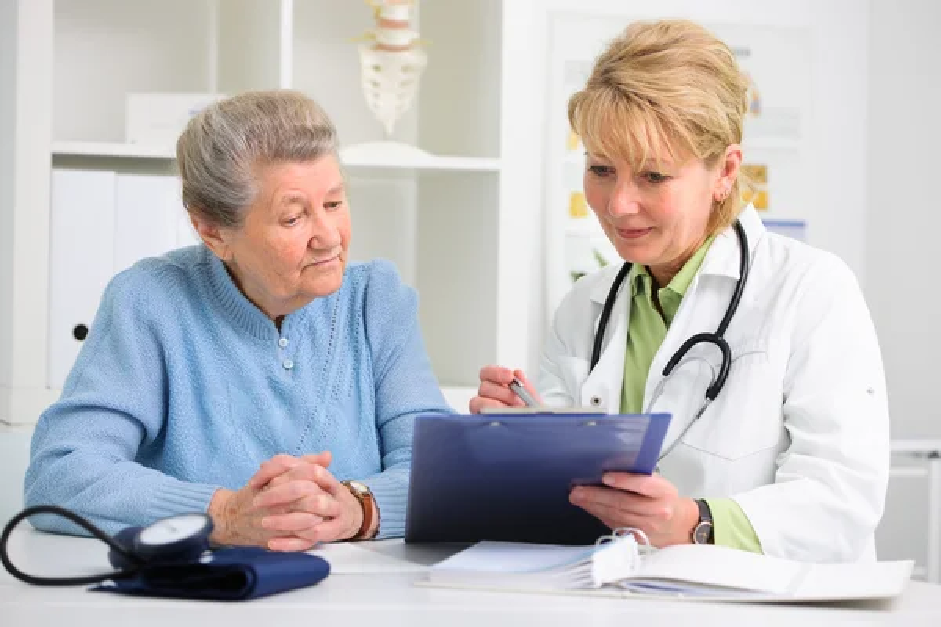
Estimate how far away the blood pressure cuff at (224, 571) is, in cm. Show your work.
Endpoints: (98, 584), (315, 584)
True span ≈ 15.8 cm
Span in the image = 315 - 98 = 217 px
Focal length ≈ 2050 px
Distance = focal length · true span / span in the image = 2050 · 15.8 / 217 = 149.3 cm
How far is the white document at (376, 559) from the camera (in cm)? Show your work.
Endpoints: (309, 552), (428, 567)
True span ≈ 9.6 cm
Span in the image = √((428 - 309)² + (567 - 552)²) = 120 px
Distance = focal length · true span / span in the image = 2050 · 9.6 / 120 = 164.0 cm
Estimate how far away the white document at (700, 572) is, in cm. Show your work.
Endpoints: (438, 563), (907, 587)
True span ≈ 35.1 cm
Span in the image = √((907 - 438)² + (587 - 563)²) = 470 px
Distance = focal length · true span / span in the image = 2050 · 35.1 / 470 = 153.1 cm
